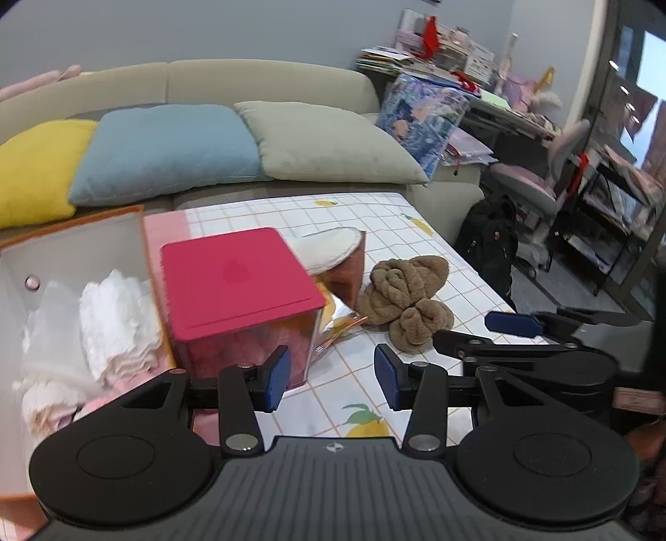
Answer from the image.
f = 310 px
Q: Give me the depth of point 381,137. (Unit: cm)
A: 76.5 centimetres
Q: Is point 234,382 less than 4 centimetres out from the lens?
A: no
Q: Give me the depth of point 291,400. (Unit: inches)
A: 11.4 inches
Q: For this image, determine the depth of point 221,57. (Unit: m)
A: 1.041 metres
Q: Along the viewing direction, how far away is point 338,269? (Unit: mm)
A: 347 millimetres
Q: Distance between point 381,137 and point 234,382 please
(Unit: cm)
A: 80.5 centimetres
